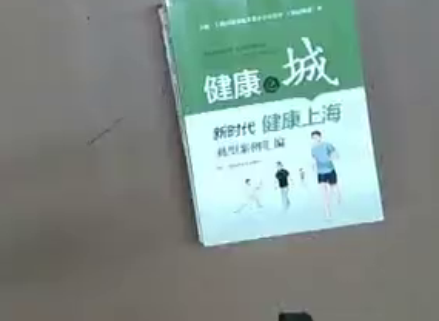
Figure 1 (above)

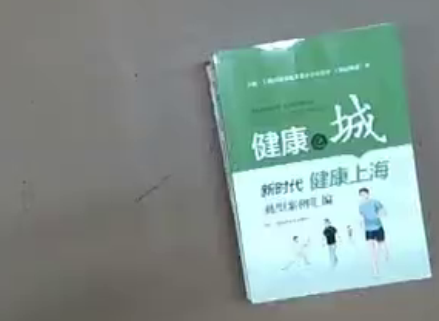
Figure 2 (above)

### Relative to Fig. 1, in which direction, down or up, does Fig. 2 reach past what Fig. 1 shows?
Up.

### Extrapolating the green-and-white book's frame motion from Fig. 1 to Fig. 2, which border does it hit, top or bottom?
Bottom.

